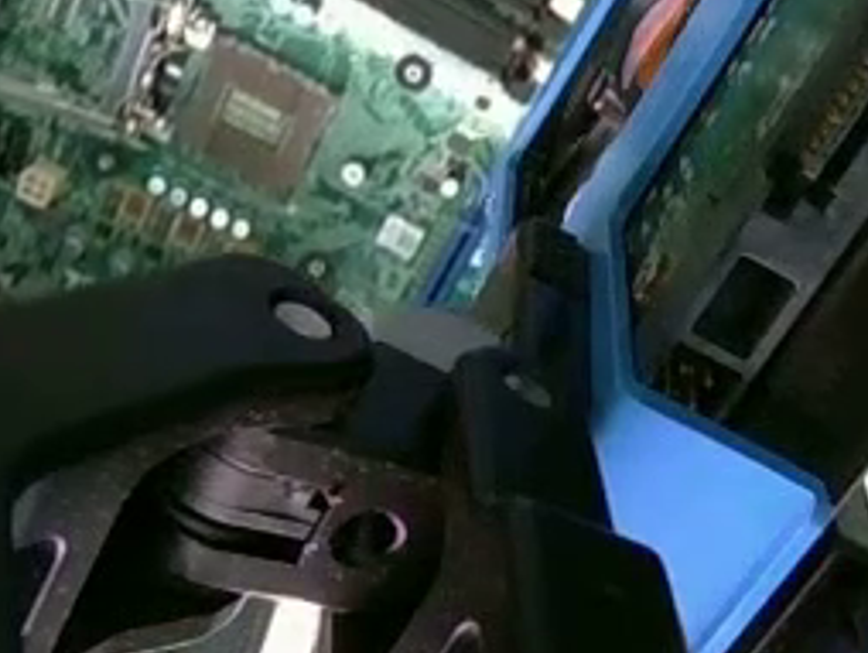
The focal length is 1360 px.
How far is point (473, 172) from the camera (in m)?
0.434
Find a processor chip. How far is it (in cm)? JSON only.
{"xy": [254, 114], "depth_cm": 42.4}
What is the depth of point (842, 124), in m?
0.127
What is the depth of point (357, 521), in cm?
11.4
